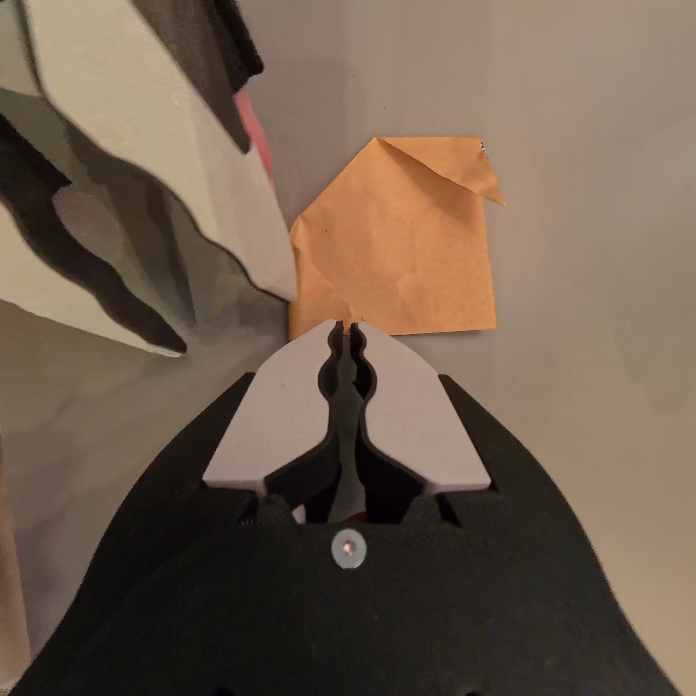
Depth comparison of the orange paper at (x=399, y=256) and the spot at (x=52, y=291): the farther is the orange paper at (x=399, y=256).
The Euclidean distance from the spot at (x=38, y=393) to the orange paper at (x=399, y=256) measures 19.0 centimeters.
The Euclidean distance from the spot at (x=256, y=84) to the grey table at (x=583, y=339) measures 21.5 centimeters.
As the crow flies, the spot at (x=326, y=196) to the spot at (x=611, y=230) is 14.9 centimeters.
